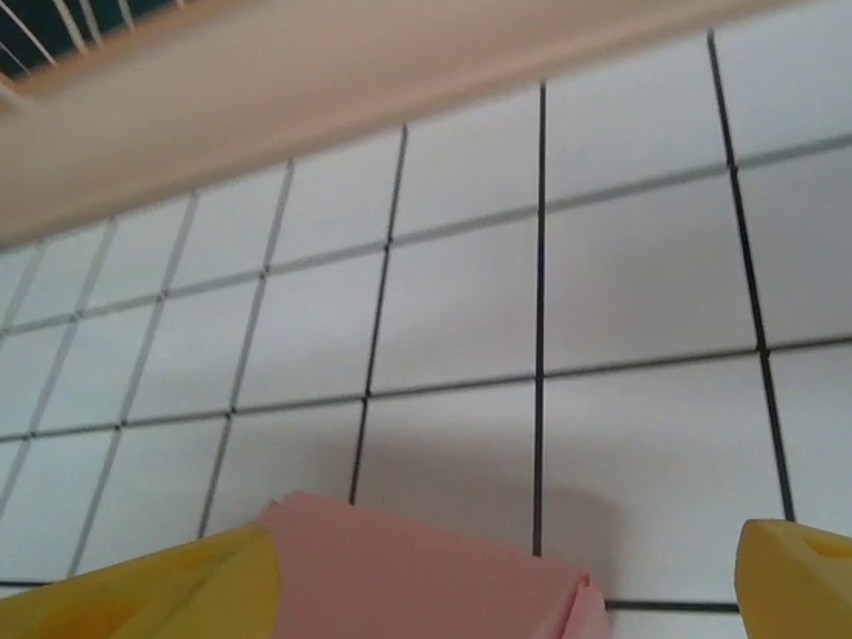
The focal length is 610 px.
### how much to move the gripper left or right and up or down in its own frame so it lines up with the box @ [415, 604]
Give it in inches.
left: 1.1 in, then down: 4.1 in

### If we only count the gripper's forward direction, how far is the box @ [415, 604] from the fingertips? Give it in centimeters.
7.7 cm

